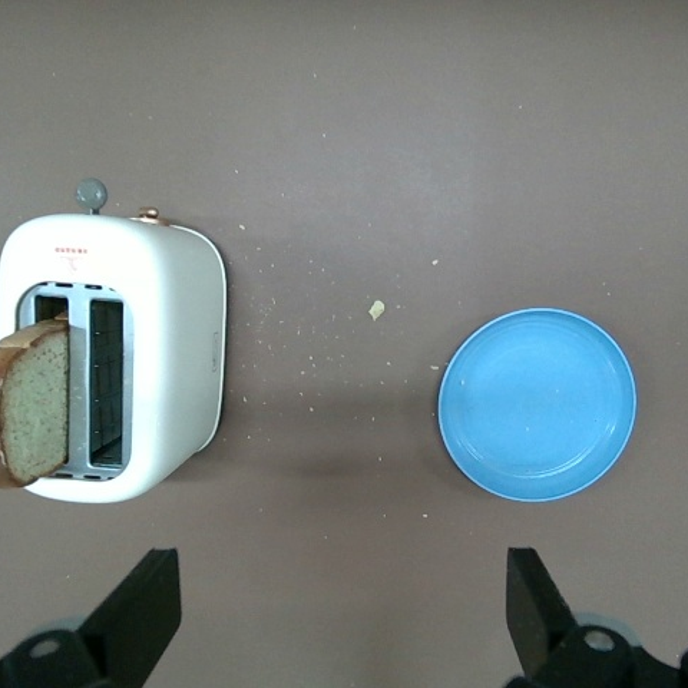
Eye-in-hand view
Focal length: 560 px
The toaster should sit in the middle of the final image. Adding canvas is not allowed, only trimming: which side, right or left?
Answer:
right
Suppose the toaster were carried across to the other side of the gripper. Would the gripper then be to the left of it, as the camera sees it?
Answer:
yes
